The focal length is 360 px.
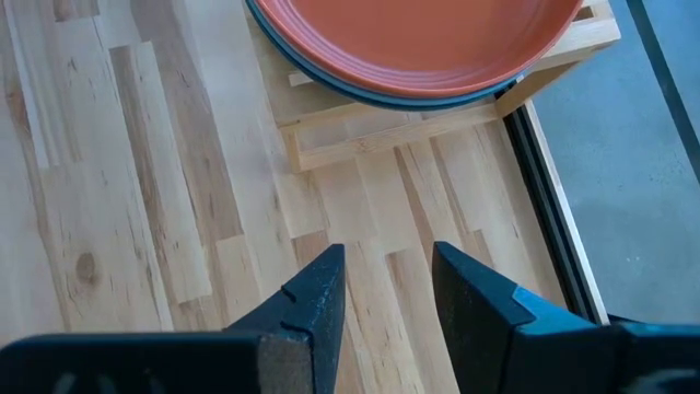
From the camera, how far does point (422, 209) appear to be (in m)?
0.393

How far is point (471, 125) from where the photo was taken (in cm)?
41.2

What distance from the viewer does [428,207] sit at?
0.394 metres

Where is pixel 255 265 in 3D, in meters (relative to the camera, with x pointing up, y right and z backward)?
(-0.069, -0.104, -0.364)

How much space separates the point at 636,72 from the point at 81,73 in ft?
6.177

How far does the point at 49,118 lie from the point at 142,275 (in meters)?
0.187

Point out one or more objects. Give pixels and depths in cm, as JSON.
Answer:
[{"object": "black frame rail", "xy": [552, 208], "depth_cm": 39.8}, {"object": "dark teal plate", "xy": [329, 79], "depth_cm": 18.1}]

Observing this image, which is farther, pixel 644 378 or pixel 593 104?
pixel 593 104

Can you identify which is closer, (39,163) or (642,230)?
(39,163)

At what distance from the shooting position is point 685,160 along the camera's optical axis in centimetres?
145.1

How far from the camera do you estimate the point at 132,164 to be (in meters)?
0.362

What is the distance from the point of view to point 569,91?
1427 mm

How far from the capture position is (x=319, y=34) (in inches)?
7.11

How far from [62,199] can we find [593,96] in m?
1.716

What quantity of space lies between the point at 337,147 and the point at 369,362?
22.9cm

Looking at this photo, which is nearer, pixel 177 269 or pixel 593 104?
pixel 177 269

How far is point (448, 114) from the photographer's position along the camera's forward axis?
1.340 feet

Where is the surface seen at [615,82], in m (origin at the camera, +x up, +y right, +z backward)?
(0.479, 1.075, -1.460)
